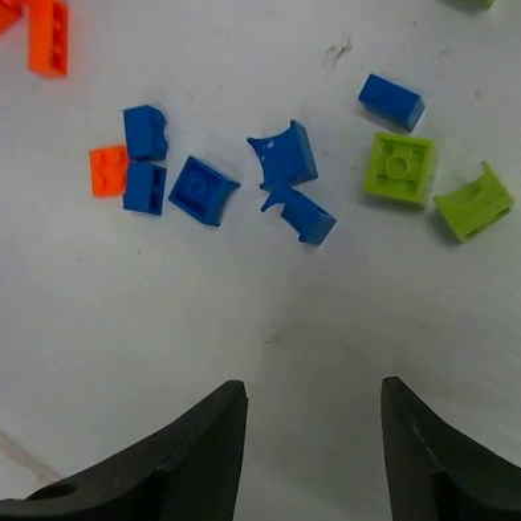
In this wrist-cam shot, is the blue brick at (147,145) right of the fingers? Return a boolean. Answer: false
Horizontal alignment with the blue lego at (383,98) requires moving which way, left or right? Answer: right
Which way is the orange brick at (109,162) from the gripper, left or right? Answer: left
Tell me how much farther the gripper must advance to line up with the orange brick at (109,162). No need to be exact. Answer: 7 centimeters
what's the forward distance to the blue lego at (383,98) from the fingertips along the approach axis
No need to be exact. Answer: 6 centimeters
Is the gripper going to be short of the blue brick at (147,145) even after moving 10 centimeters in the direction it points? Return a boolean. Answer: false
